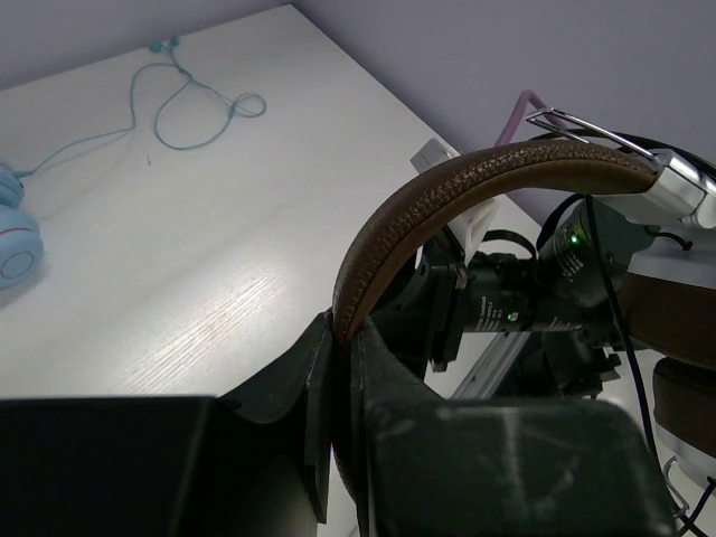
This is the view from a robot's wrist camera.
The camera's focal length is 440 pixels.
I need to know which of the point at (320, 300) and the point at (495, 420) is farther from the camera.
the point at (320, 300)
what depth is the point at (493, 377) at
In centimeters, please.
approximately 58.9cm
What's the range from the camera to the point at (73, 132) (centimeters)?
approximately 56.8cm
